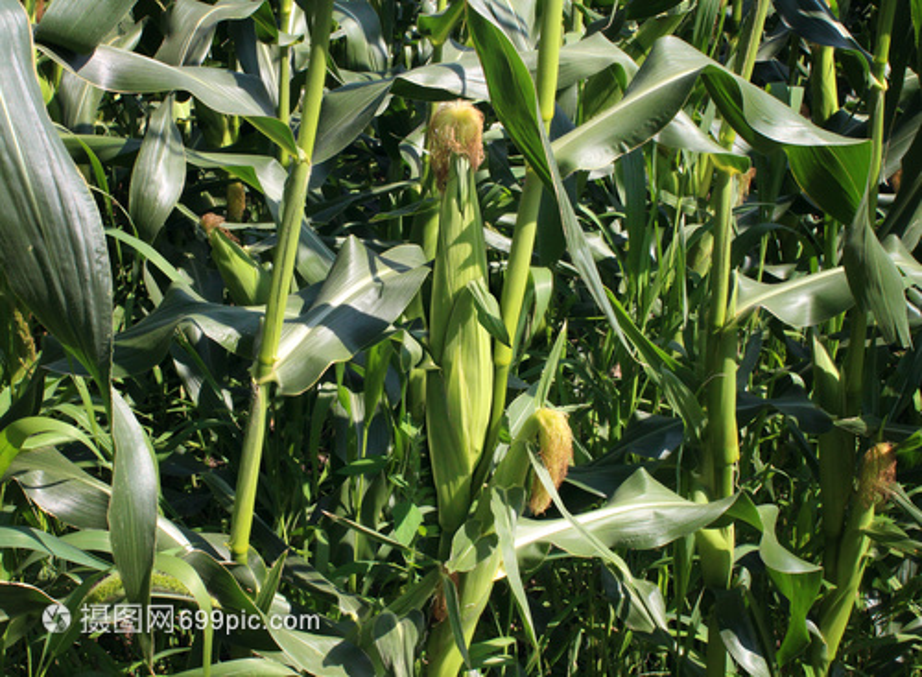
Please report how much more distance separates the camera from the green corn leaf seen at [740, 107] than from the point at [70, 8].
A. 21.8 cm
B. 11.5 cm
B
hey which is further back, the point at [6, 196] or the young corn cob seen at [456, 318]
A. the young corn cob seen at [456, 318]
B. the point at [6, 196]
A
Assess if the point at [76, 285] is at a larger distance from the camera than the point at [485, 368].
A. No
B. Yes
A
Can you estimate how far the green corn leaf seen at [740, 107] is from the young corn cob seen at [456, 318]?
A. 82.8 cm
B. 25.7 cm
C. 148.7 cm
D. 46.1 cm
B
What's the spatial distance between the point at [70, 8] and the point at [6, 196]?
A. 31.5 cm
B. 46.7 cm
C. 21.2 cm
C
